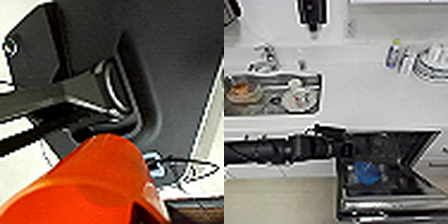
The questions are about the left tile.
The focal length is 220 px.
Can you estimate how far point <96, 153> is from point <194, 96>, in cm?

31.4 cm

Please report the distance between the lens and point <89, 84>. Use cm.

39.6 cm

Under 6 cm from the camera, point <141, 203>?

No

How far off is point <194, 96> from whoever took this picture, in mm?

408 mm

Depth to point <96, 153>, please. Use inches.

5.9 in

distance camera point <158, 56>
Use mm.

432 mm

